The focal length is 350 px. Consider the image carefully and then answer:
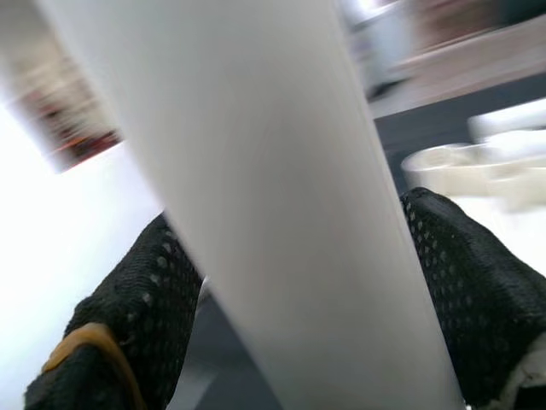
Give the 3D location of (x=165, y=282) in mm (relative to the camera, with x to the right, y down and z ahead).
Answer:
(-21, 15, 65)

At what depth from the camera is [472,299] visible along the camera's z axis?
6.0cm

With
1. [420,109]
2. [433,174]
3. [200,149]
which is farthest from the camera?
[420,109]

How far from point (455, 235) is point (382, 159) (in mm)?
23

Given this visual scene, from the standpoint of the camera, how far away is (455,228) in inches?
2.69

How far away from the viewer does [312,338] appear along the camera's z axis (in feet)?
0.197

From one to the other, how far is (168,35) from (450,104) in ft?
2.450

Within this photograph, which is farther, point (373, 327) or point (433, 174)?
point (433, 174)

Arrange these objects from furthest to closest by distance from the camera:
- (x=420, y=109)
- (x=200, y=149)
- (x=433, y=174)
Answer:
(x=420, y=109), (x=433, y=174), (x=200, y=149)

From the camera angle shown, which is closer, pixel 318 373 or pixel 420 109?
pixel 318 373

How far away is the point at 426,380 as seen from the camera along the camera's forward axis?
0.207 ft

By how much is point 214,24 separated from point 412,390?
0.231ft

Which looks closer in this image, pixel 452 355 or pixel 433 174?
pixel 452 355

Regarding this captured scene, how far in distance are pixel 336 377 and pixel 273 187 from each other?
0.038 meters

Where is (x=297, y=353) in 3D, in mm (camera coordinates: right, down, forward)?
(4, 28, 62)

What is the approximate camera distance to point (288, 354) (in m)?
0.063

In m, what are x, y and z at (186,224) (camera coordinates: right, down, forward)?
(-0.015, 0.004, 0.058)

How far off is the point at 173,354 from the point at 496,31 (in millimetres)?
1070

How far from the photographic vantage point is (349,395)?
0.211ft

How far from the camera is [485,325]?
0.057 metres

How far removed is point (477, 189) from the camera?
0.320 meters

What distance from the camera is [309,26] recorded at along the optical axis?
0.052 m

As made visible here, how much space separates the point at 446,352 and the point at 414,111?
2.304 feet
